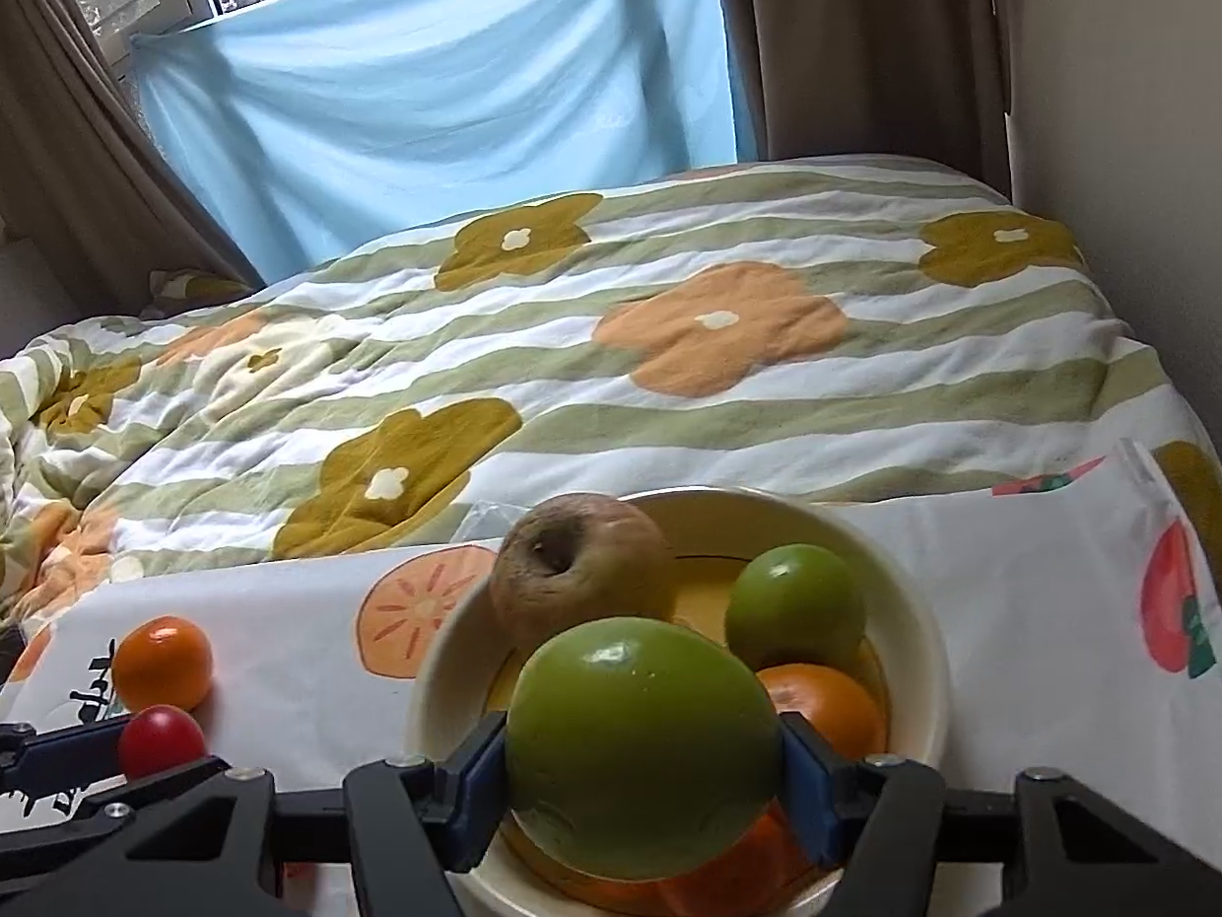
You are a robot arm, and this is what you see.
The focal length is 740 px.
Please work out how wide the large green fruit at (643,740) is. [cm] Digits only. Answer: 4.7
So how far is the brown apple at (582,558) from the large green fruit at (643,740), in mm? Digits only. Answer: 160
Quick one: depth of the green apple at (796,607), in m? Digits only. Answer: 0.256
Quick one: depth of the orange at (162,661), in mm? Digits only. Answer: 323
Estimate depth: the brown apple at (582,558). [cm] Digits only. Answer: 27.0
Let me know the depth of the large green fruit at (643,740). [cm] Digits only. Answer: 11.4
